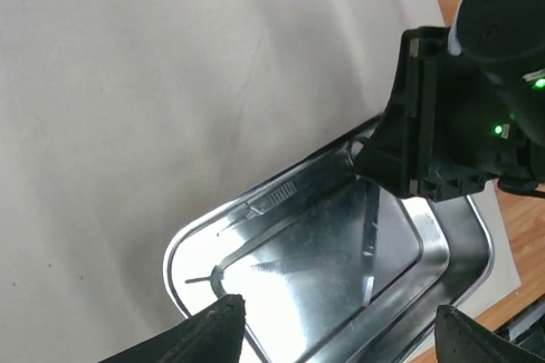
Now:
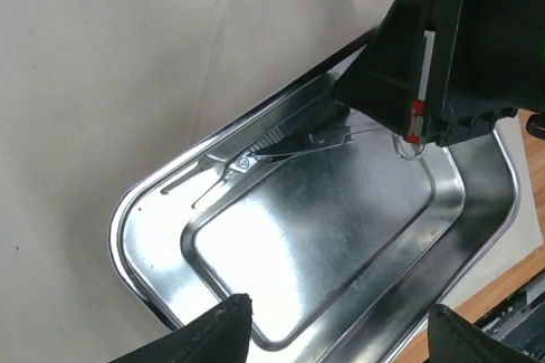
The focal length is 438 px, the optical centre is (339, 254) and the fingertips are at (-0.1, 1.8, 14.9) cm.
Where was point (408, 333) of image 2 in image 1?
[394, 362]
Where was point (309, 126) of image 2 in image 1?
[318, 192]
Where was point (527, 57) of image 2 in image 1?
[482, 137]
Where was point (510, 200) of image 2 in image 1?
[486, 258]
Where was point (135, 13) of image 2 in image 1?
[177, 105]
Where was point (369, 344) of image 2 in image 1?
out of view
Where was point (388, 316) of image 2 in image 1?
[378, 353]
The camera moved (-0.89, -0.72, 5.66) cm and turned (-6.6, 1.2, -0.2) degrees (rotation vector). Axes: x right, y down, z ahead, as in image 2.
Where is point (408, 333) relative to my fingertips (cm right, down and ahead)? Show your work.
In image 1: (394, 362)
Lens distortion: small
With the camera's turn undone = (394, 362) rotated by (6.6, -1.2, 0.2) degrees = (383, 310)
Shift in x = 383 − 408 = -25 px
Pixels from centre = 383 − 339 = 44 px
Depth = (focal length × move right − pixels from centre × move ahead) ÷ shift = (438 × (-0.89) − 44 × 5.66) ÷ (-25) = (-389.82 − 249.04) ÷ (-25) = -638.86 ÷ (-25) = 25.6 cm
Right of the camera = (x − centre x) × depth ÷ focal length = (408 − 339) × 25.6 ÷ 438 = 4.0 cm
Down from the camera = (y − centre y) × depth ÷ focal length = (333 − 254) × 25.6 ÷ 438 = 4.6 cm
From the fingertips = (right, down, depth) − fingertips = (4.0, 4.6, 25.6) − (-0.1, 1.8, 14.9) = (4.1, 2.8, 10.7) cm
Would the fingertips close on that exact spot? no
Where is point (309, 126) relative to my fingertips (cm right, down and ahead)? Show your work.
In image 1: (318, 192)
Lens distortion: small
With the camera's turn undone = (318, 192) rotated by (6.6, -1.2, 0.2) degrees = (308, 139)
Shift in y = 139 − 126 = 13 px
Pixels from centre = 139 − 254 = -115 px
Depth = (focal length × move down − pixels from centre × move ahead) ÷ shift = (438 × (-0.72) − (-115) × 5.66) ÷ 13 = (-315.36 − (-650.9)) ÷ 13 = 335.54 ÷ 13 = 25.8 cm
Right of the camera = (x − centre x) × depth ÷ focal length = (309 − 339) × 25.8 ÷ 438 = -1.8 cm
Down from the camera = (y − centre y) × depth ÷ focal length = (126 − 254) × 25.8 ÷ 438 = -7.5 cm
From the fingertips = (right, down, depth) − fingertips = (-1.8, -7.5, 25.8) − (-0.1, 1.8, 14.9) = (-1.7, -9.3, 10.9) cm
Would the fingertips close on that exact spot? no
